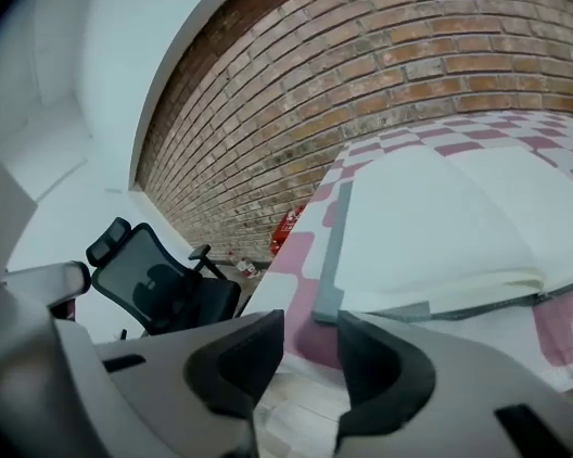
(1) Could you check if pixel (269,221) is closer to the camera than 200 cm?
Solution: yes
(2) Depth-wise, which is further back, pixel (379,283) or pixel (253,219)?
Solution: pixel (253,219)
(3) Pixel (370,275) is how far from pixel (246,213)? Report lengths in centimeters.
Solution: 98.0 cm
(4) Please tell me the depth of pixel (230,215) as seen from the camera. Report lengths in centimeters.
Solution: 113.7 cm
